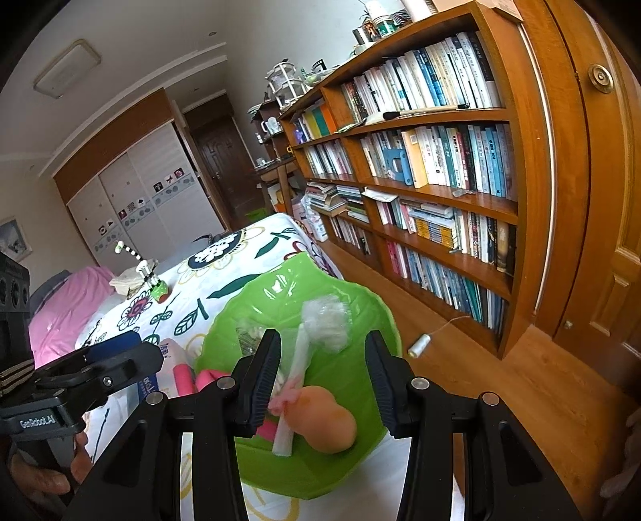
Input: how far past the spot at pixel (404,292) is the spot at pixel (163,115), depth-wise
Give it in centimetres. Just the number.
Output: 123.8
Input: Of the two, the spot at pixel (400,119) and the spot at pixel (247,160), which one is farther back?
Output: spot at pixel (247,160)
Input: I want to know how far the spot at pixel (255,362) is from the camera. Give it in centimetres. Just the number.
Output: 9.1
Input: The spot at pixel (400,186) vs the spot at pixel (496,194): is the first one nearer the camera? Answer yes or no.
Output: No.
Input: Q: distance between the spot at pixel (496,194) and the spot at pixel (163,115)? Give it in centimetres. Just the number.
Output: 394.6
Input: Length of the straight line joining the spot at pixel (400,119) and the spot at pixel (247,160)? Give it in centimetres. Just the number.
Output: 495.2
